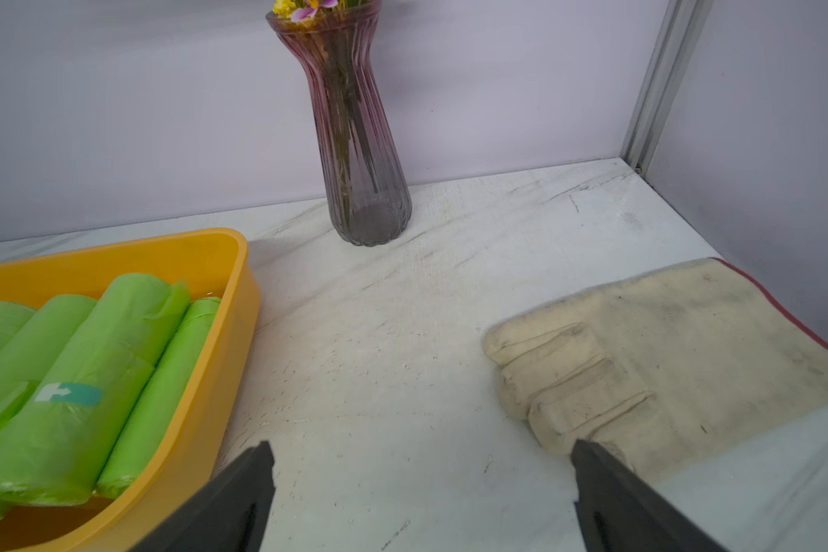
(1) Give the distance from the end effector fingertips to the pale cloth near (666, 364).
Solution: 9.8 in.
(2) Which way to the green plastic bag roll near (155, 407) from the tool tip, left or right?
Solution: Left.
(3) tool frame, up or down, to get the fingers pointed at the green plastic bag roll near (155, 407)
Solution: Down.
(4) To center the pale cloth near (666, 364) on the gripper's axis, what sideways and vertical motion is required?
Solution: Right 7.6 in; down 3.1 in.
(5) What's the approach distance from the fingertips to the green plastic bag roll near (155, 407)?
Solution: 3.3 in.
